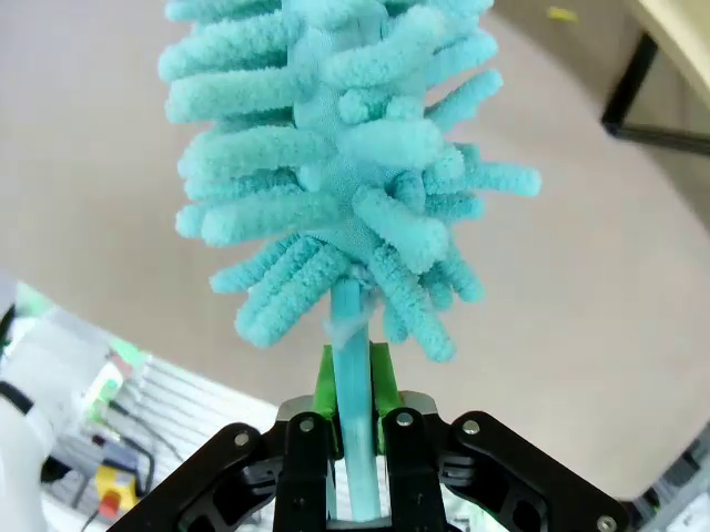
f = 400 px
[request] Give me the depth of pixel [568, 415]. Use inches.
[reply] ~17 in
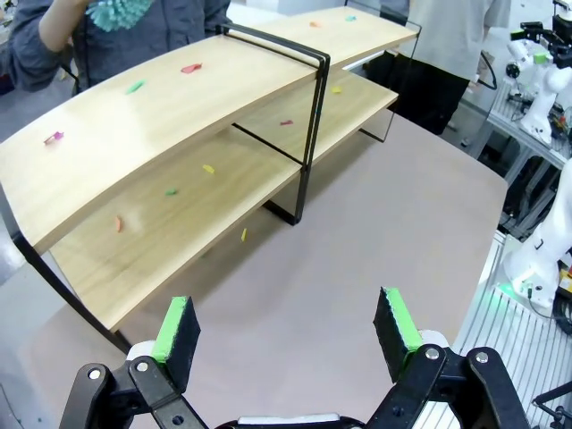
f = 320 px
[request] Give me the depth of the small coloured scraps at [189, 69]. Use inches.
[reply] ~15 in
